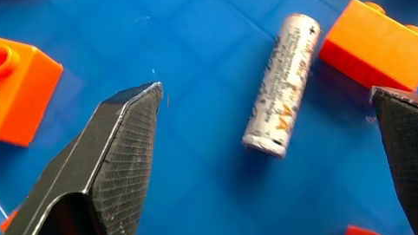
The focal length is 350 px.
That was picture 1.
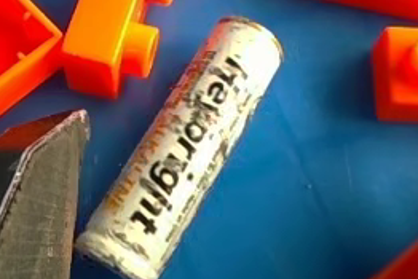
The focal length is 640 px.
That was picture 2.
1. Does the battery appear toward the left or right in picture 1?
Right.
